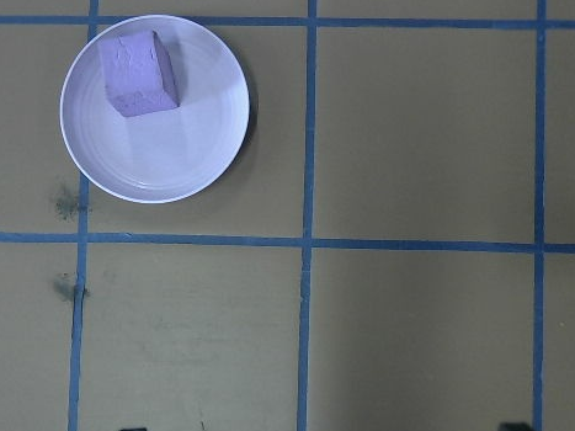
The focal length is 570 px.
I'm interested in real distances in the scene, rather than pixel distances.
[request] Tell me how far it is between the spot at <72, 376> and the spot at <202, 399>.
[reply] 5.6 inches.
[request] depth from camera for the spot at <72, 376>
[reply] 23.4 inches.
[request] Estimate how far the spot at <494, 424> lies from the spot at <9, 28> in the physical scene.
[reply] 26.4 inches.
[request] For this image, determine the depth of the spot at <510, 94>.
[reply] 24.0 inches.
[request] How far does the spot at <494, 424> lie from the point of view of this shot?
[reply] 22.8 inches.
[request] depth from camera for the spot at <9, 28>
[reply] 24.8 inches.
